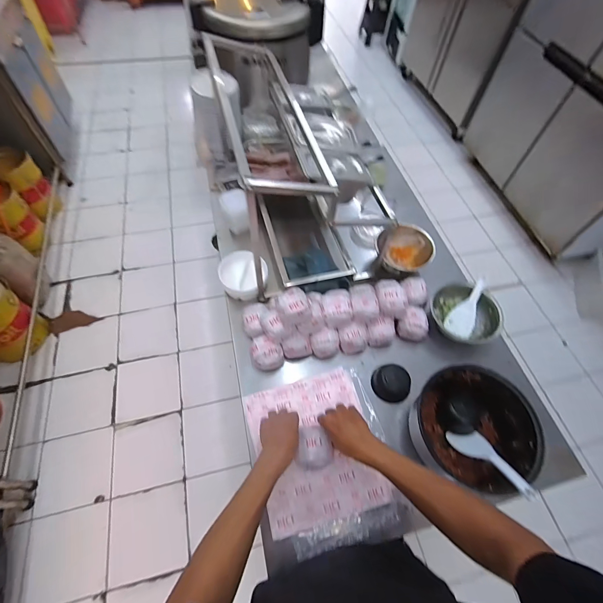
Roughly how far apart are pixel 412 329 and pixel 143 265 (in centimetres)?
168.5

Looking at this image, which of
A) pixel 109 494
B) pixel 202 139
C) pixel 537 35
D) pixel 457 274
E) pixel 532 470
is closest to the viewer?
pixel 532 470

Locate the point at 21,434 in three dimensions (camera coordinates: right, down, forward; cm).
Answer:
(-118.5, 56.4, 136.0)

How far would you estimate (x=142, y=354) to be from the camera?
1.644 metres

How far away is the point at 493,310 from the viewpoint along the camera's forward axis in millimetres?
837

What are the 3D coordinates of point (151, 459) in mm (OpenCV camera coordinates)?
(-649, 685, 1391)

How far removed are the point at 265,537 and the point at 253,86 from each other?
131.6 cm

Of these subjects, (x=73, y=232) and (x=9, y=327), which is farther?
(x=73, y=232)

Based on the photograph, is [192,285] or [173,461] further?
[192,285]

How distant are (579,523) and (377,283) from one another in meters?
1.360

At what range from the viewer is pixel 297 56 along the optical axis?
1116 millimetres

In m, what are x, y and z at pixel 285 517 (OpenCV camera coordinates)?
(-0.031, 0.413, 0.616)

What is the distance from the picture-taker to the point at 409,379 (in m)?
0.753

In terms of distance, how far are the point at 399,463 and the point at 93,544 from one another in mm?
1331

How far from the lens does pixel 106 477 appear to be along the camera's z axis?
1.332 meters

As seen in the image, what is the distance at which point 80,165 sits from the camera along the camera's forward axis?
7.342 feet

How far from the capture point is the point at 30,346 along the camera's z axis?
1498 millimetres

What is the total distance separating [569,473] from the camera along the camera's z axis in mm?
1404

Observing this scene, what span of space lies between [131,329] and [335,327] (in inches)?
52.69

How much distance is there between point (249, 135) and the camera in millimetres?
1107

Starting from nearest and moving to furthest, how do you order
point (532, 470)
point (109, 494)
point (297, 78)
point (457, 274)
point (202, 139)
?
point (532, 470), point (457, 274), point (202, 139), point (297, 78), point (109, 494)

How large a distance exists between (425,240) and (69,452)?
1.630 m

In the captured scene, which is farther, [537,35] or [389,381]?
[537,35]
